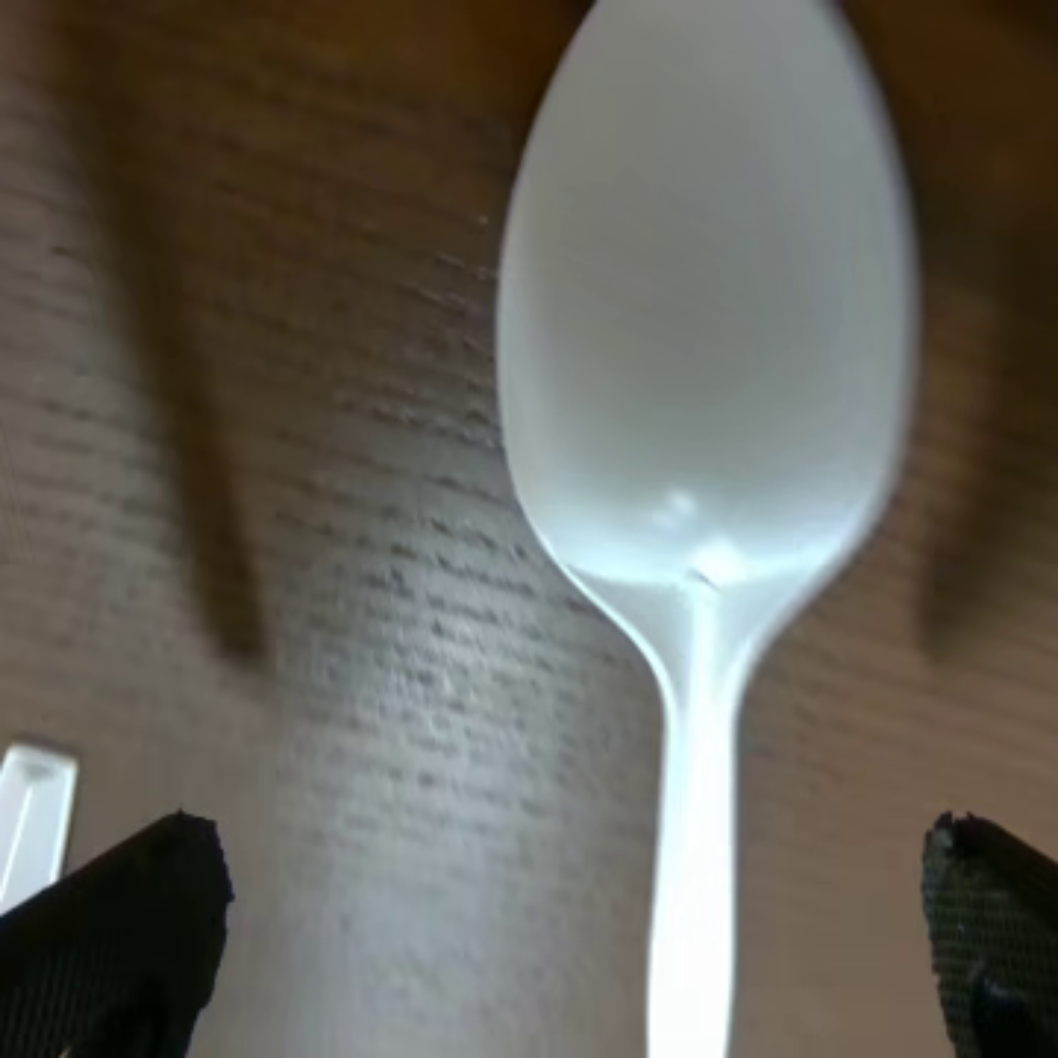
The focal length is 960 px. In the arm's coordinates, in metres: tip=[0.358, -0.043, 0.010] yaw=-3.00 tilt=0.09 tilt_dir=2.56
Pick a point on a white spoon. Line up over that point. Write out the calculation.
White spoon: at (706, 274)
Spot straight below the gripper: (547, 734)
Error right in the image ≈ 0.014 m
Error up in the image ≈ 0.055 m
Image right, in the arm's axes = (cos(yaw), sin(yaw)) = (cos(-3.00), sin(-3.00)) = (-0.990, -0.141)
Image up, in the arm's axes = (-sin(yaw), cos(yaw)) = (0.141, -0.990)
Move = error right * image right + error up * image up = 0.014 * (-0.990, -0.141) + 0.055 * (0.141, -0.990) = (-0.006, -0.056) m
Goal = tip + move = (0.358, -0.043) + (-0.006, -0.056) = (0.352, -0.099) m
Length of the move = sqrt((-0.006)^2 + (-0.056)^2) = 0.056 m
Already lined up (within 0.02 m)? 0.056 >= 0.02, so no
